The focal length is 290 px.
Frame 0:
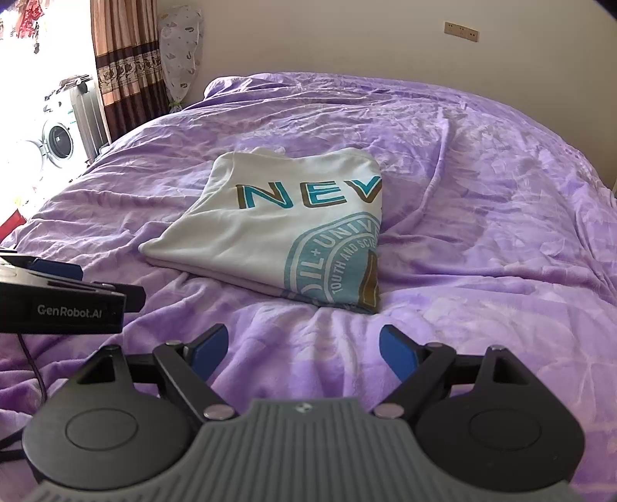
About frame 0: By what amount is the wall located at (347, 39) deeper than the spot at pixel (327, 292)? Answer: Approximately 124.0 cm
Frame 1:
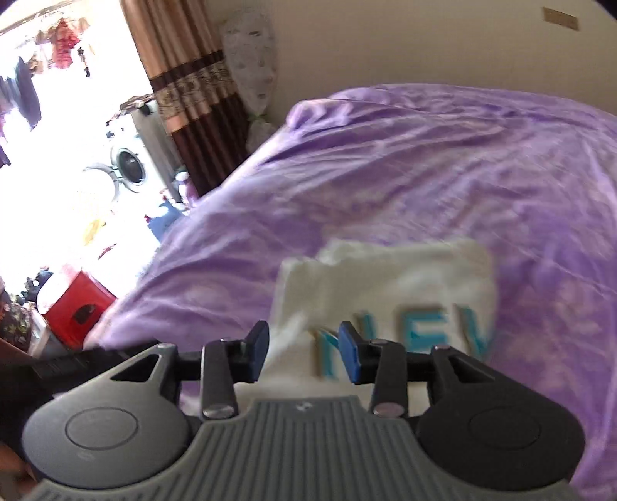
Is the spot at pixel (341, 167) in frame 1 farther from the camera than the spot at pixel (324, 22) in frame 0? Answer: Nope
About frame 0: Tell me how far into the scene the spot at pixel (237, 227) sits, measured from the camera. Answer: Approximately 30.2 cm
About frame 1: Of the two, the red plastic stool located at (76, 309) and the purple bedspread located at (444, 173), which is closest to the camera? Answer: The purple bedspread
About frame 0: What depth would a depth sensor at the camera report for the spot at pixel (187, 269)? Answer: Approximately 28.1 cm
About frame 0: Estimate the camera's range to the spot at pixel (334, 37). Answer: Approximately 151.0 cm
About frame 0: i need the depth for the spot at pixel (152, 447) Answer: Approximately 4.2 cm
